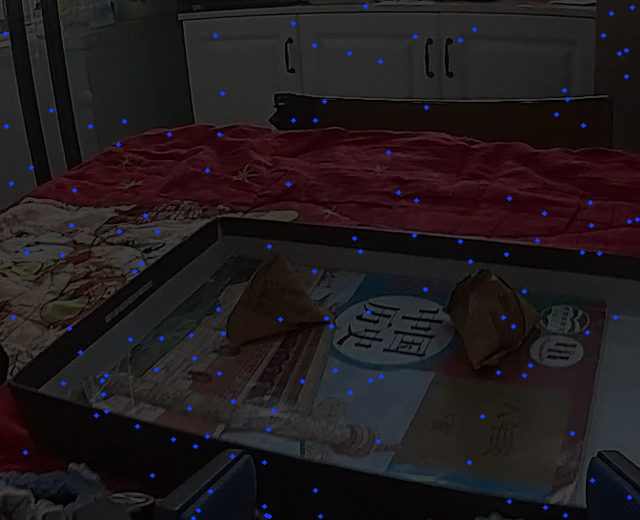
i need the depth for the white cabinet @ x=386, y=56 1969 mm.
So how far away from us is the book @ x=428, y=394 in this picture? 350 mm.
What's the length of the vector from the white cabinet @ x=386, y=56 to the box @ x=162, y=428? 1816 mm.
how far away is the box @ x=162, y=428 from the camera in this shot 292 mm.
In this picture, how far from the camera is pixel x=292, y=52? 2110 mm.
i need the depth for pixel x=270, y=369 386 mm.
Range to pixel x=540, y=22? 1726 mm.
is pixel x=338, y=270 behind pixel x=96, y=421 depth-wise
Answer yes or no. Yes.
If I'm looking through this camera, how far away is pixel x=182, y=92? 2445 mm.
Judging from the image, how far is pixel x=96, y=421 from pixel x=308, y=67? 1906 mm.
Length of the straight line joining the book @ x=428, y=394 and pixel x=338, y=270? 146 mm.
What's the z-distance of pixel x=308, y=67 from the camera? 2101 mm.
